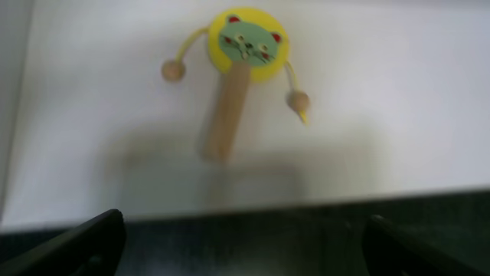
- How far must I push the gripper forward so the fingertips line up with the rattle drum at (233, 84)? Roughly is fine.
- 3 inches
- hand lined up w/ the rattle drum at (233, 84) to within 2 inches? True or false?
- true
